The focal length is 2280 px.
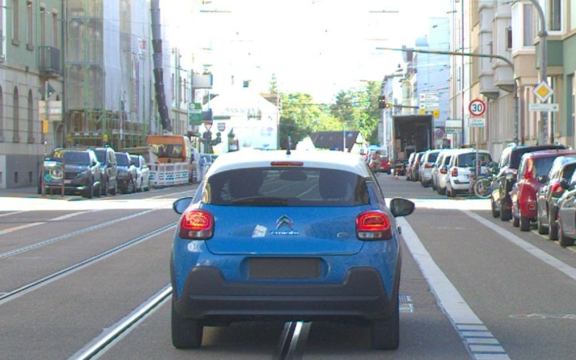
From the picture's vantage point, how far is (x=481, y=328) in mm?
19138

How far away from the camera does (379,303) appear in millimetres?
15857

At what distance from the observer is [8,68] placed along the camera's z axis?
7987cm

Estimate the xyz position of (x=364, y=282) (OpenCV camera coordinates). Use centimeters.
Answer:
(54, 71, 1589)

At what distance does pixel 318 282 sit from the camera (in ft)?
52.1

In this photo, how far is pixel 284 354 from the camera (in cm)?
1664

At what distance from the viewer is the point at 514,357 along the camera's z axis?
16.7m

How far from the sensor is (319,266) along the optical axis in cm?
1586

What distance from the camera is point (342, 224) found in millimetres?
15996

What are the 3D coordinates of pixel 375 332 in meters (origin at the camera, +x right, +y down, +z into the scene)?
(0.63, 1.08, 16.27)

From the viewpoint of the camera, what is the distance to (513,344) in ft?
58.0
